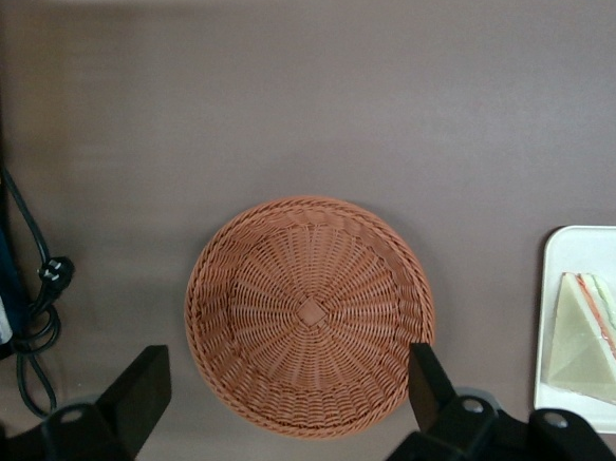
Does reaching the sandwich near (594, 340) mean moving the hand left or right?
Right
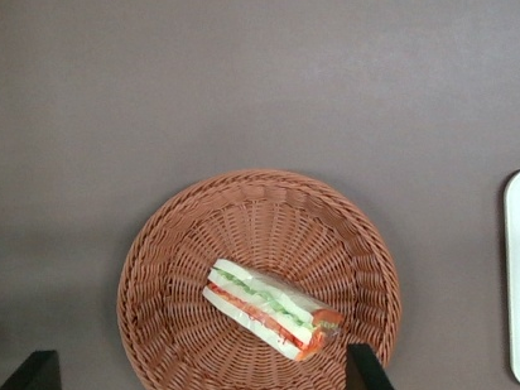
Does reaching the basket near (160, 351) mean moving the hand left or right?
Left
